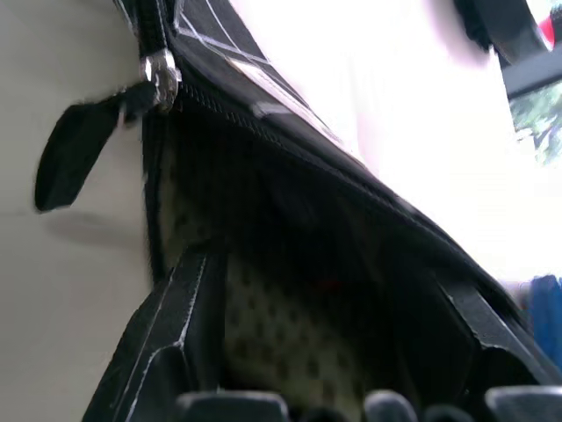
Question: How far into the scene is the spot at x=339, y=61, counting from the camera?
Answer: 26.8 cm

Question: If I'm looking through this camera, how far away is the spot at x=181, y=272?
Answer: 7.4 cm

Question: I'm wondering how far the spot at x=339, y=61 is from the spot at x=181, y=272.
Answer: 24.3 cm

